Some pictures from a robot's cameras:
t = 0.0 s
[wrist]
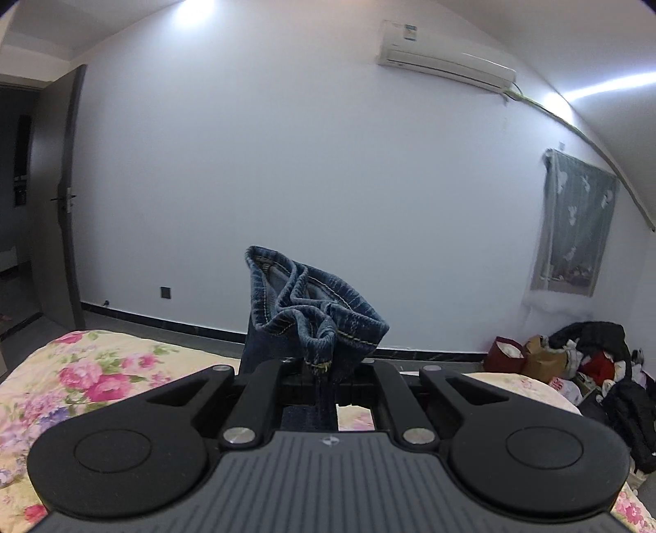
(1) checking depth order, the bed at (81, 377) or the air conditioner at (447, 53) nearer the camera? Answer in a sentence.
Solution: The bed is in front.
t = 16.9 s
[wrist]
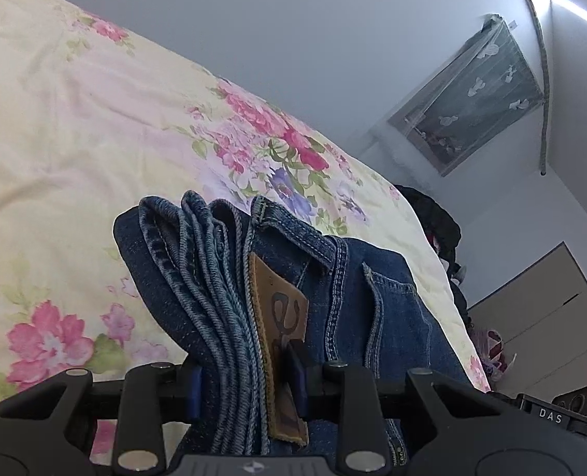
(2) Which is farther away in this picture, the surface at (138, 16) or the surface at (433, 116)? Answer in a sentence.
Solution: The surface at (433, 116) is more distant.
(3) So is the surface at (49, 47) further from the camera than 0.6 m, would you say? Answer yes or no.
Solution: No.
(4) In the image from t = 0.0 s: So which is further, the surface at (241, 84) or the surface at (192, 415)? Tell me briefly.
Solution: Probably the surface at (241, 84).
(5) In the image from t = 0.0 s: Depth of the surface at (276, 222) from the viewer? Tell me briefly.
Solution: Maybe 1.79 m.
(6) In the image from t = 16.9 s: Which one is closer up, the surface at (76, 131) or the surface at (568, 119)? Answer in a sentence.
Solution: The closer one is the surface at (76, 131).
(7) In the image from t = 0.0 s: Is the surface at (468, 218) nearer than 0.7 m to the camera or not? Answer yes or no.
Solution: No.
